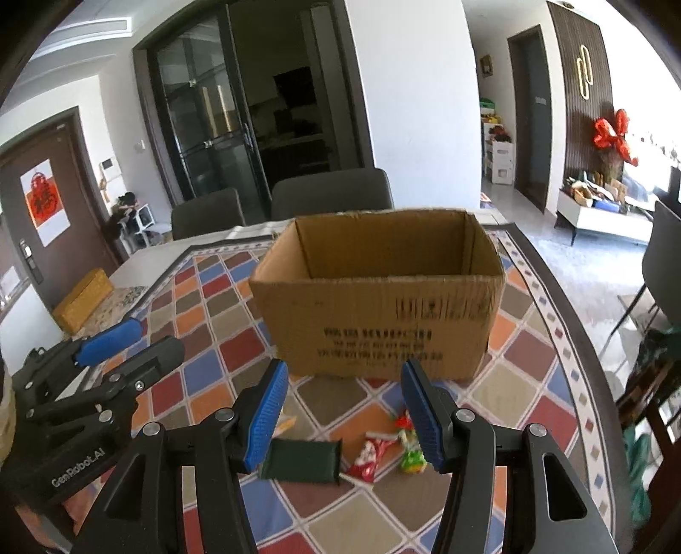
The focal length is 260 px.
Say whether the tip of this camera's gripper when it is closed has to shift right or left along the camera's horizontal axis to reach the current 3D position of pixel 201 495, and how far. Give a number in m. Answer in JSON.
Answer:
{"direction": "left", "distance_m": 0.036}

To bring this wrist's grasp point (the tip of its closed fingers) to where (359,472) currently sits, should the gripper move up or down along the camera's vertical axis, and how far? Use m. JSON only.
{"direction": "down", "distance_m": 0.131}

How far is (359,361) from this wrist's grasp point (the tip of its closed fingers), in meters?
0.153

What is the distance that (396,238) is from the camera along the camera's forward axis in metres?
0.330

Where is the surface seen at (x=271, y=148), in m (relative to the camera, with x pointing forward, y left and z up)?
(3.066, 0.986, 1.951)

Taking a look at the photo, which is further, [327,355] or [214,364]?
[214,364]

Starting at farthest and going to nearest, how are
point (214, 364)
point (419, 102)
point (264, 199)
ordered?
point (264, 199) → point (419, 102) → point (214, 364)

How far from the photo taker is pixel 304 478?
0.699 feet

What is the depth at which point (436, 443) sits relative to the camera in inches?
2.65

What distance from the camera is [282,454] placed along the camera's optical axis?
237 mm

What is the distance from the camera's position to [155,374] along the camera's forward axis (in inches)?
4.22

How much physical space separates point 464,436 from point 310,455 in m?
0.218

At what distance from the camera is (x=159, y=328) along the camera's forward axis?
17.83 inches

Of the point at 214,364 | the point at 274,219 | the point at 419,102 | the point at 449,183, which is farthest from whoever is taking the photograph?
the point at 449,183

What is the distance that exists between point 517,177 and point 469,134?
2.292 m

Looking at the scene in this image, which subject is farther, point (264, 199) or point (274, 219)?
point (264, 199)

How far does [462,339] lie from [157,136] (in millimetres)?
2231

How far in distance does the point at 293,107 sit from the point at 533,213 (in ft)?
10.346

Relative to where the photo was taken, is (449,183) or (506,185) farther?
(506,185)

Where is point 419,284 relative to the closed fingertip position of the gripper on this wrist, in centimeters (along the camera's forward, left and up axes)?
(6.8, -5.6, 4.3)

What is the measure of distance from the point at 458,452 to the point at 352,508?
0.674ft

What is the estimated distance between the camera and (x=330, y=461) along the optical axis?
22.5 cm

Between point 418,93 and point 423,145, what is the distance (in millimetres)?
295

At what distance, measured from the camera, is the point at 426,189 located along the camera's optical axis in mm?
1341

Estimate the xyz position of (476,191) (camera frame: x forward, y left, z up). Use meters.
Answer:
(1.279, -0.755, 0.583)

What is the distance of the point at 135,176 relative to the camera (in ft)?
4.855

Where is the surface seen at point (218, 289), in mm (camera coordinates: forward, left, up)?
(524, 274, 8)
